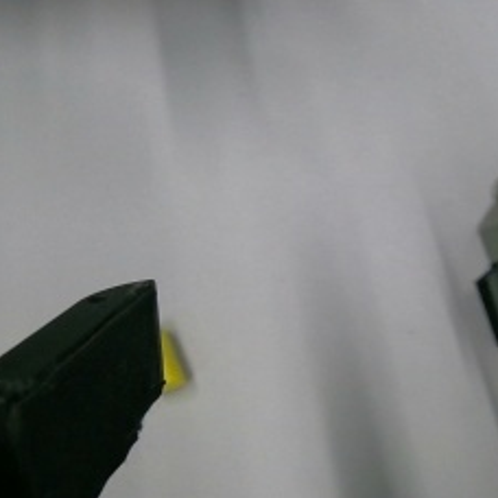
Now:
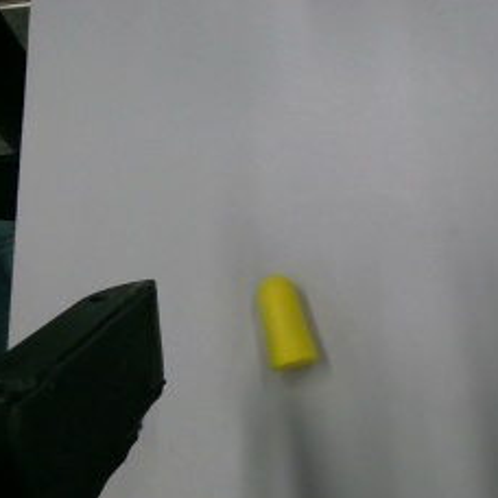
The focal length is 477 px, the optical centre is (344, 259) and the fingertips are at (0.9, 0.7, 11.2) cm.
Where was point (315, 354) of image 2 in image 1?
[184, 379]
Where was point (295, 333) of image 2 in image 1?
[168, 363]
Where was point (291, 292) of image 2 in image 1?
[165, 336]
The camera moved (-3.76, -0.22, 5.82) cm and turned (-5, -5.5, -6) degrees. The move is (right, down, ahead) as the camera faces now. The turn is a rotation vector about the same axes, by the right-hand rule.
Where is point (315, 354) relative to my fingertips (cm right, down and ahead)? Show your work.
Match in image 1: (184, 379)
Lens distortion: small
With the camera's turn undone = (184, 379) rotated by (5, 5.5, 6) degrees = (227, 319)
Parallax in x = 227 - 315 = -88 px
Pixels from centre = 227 - 344 = -117 px
Depth = (focal length * move right - pixels from centre * move ahead) / parallax = (477 * (-3.76) - (-117) * 5.82) / (-88) = (-1793.52 - (-680.94)) / (-88) = -1112.58 / (-88) = 12.6 cm
Right of the camera = (x - centre x) * depth / focal length = (315 - 344) * 12.6 / 477 = -0.8 cm
Down from the camera = (y - centre y) * depth / focal length = (354 - 259) * 12.6 / 477 = 2.5 cm
From the fingertips = (right, down, depth) - fingertips = (-0.8, 2.5, 12.6) - (0.9, 0.7, 11.2) = (-1.7, 1.8, 1.4) cm
Would the fingertips close on that exact spot? no
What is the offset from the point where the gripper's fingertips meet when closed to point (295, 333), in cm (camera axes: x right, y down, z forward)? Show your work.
Match in image 1: (168, 363)
Lens distortion: small
With the camera's turn undone = (168, 363) rotated by (5, 5.5, 6) degrees = (213, 302)
Parallax in x = 213 - 295 = -82 px
Pixels from centre = 213 - 344 = -131 px
Depth = (focal length * move right - pixels from centre * move ahead) / parallax = (477 * (-3.76) - (-131) * 5.82) / (-82) = (-1793.52 - (-762.42)) / (-82) = -1031.1 / (-82) = 12.6 cm
Right of the camera = (x - centre x) * depth / focal length = (295 - 344) * 12.6 / 477 = -1.3 cm
Down from the camera = (y - centre y) * depth / focal length = (333 - 259) * 12.6 / 477 = 2.0 cm
From the fingertips = (right, down, depth) - fingertips = (-1.3, 2.0, 12.6) - (0.9, 0.7, 11.2) = (-2.2, 1.3, 1.4) cm
Would the fingertips close on that exact spot? maybe
